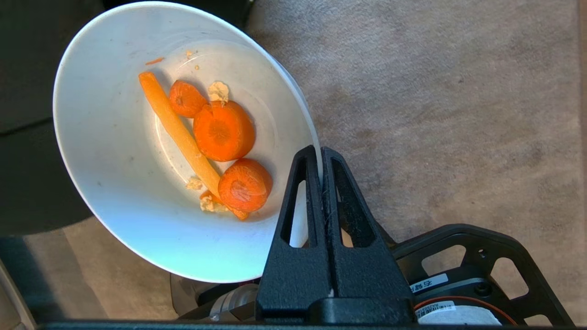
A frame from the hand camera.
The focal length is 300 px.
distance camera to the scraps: 14.4 centimetres
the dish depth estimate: 14.8 centimetres
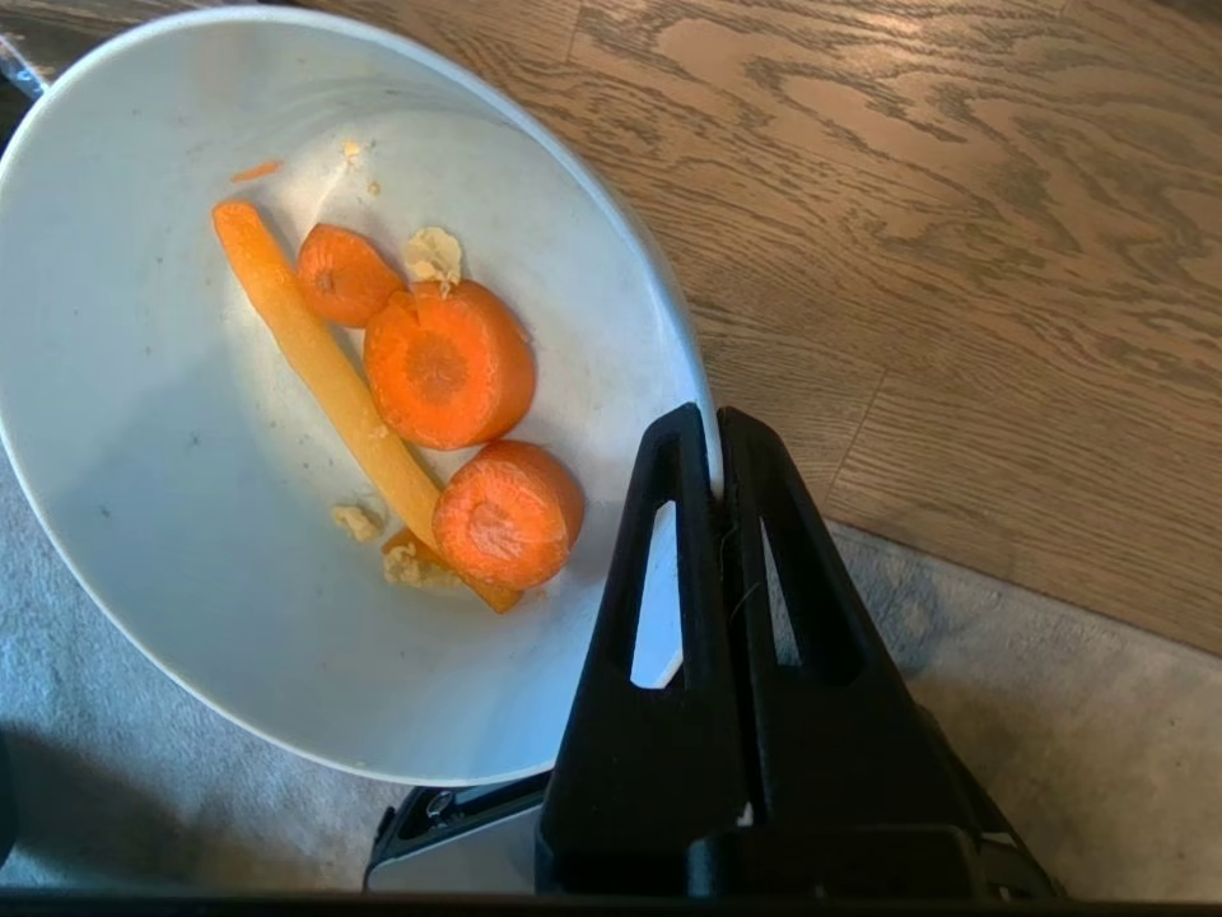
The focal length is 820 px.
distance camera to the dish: 14.8 centimetres
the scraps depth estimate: 14.6 centimetres
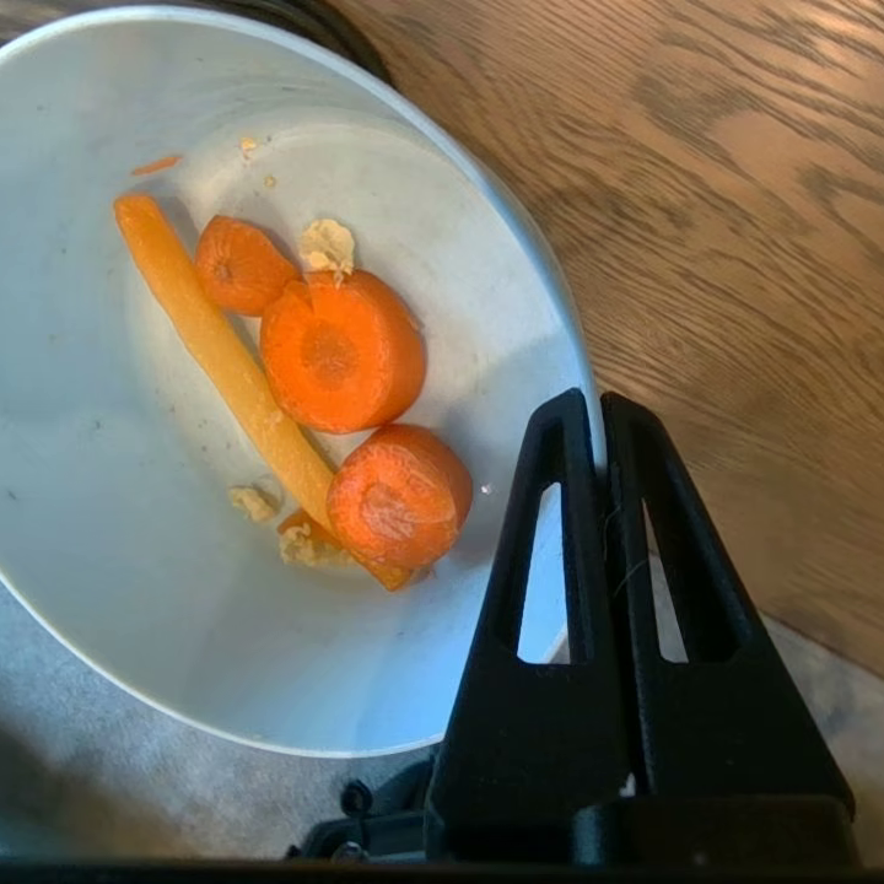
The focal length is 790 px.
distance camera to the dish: 15.4 centimetres
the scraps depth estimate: 15.1 centimetres
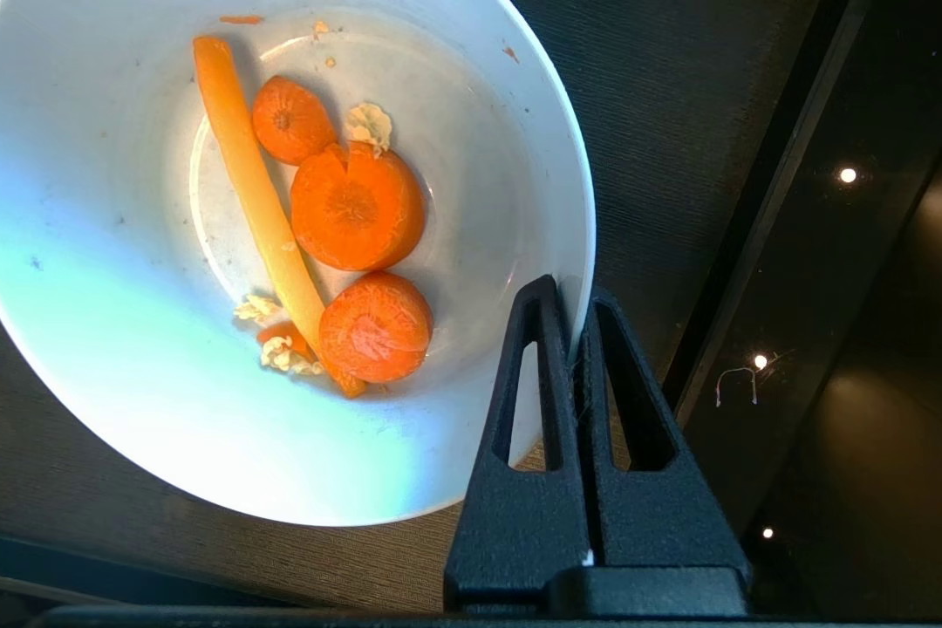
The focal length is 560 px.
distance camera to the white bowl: 15.4 centimetres
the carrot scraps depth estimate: 14.3 centimetres
